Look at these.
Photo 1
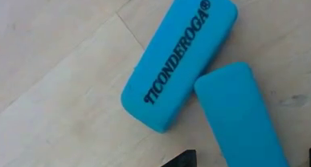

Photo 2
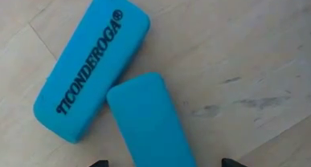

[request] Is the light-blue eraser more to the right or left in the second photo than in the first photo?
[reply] Left.
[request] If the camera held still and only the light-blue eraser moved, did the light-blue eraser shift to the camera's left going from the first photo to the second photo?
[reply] Yes.
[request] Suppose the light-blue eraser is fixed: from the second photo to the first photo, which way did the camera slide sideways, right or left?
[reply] Left.
